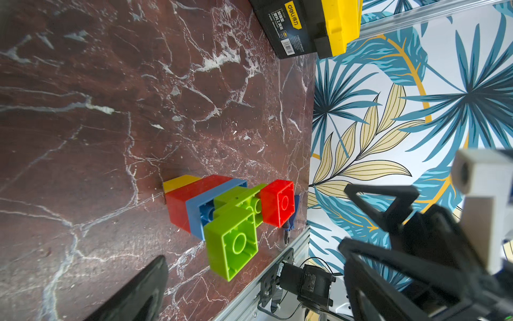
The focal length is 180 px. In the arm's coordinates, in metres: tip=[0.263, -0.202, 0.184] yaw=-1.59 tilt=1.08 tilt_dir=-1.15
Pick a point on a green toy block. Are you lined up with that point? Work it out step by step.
Green toy block: pixel (222, 211)
Going straight down, the gripper lands at: (213, 245)
Offset right in the image ~ 0.026 m
Offset up in the image ~ 0.009 m
Image right, in the arm's axes = (cos(yaw), sin(yaw)) = (cos(-1.59), sin(-1.59)) = (-0.019, -1.000)
Image up, in the arm's axes = (-sin(yaw), cos(yaw)) = (1.000, -0.019)
Move = offset right * image right + offset up * image up = 0.026 * (-0.019, -1.000) + 0.009 * (1.000, -0.019) = (0.009, -0.026) m
Target = tip + move = (0.263, -0.202) + (0.009, -0.026) = (0.272, -0.228) m
Distance to move = sqrt(0.009**2 + (-0.026)**2) = 0.028 m
Lined up (within 0.02 m)? 0.028 >= 0.02, so no
